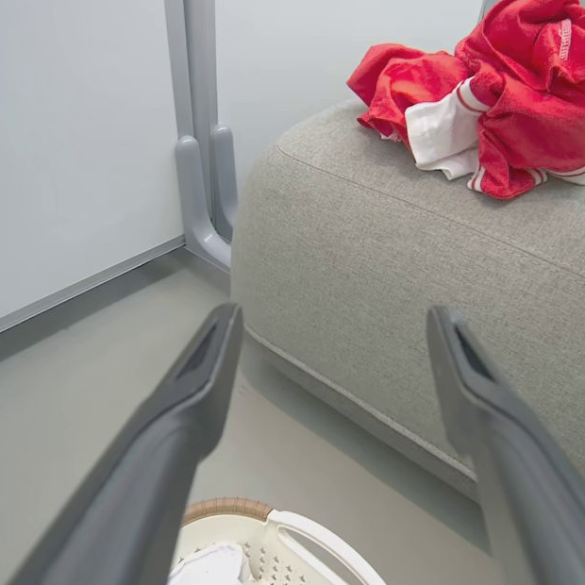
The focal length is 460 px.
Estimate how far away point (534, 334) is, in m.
0.348
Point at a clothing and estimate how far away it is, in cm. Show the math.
Position in the image: (498, 112)
Endpoints: (491, 10), (520, 192)
Size in the image = sqrt((520 - 491)^2 + (192 - 10)^2) = 184 px
Actual size: about 13.8 cm
Distance = focal length * actual size / size in the image = 460 * 13.8 / 184 = 34.5 cm
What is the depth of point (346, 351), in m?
0.465
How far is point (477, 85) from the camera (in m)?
0.333
